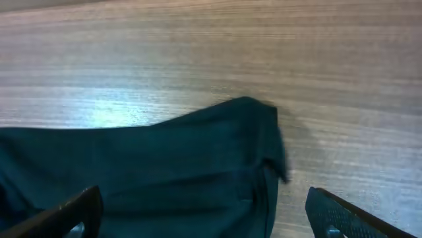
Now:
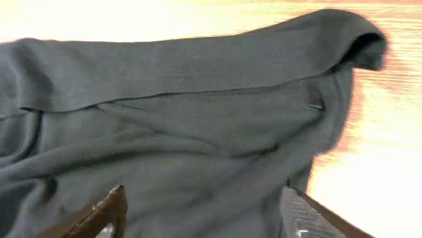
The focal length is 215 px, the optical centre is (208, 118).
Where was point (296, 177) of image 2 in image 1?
out of view
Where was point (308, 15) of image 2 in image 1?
[235, 105]
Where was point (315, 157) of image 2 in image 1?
out of view
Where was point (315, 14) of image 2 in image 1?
[241, 103]
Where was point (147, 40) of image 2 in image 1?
[88, 130]
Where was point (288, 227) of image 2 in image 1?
on the gripper
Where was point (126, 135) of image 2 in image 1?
hidden
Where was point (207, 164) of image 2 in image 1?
out of view
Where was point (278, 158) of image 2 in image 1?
out of view
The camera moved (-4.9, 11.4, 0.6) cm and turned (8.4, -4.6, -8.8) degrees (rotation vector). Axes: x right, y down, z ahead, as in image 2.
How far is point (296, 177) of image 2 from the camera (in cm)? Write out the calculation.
Same point in image 1: out of view, so can't triangulate
Estimated depth ≈ 16.2 cm
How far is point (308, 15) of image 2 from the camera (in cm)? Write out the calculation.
Same point in image 1: (235, 105)
Lens distortion: small
Corrected for the turn = (235, 105) rotated by (-8.4, 4.6, 8.8) degrees = (252, 142)
Disparity in y = 142 - 15 = 127 px
Pixels from centre = 142 - 118 = 24 px
Depth = (focal length × move down - pixels from centre × move ahead) / disparity = (215 × 11.4 - 24 × 0.6) / 127 = (2451 - 14.4) / 127 = 2436.6 / 127 = 19.2 cm
